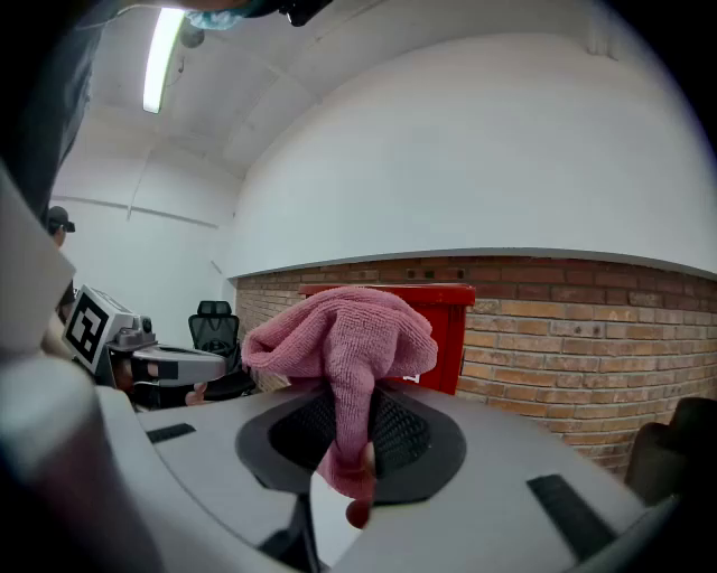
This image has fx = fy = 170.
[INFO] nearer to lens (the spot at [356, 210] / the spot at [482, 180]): spot at [482, 180]
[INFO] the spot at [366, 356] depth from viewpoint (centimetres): 8.1
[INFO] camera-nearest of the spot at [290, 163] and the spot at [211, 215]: spot at [290, 163]
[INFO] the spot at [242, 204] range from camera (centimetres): 177.6
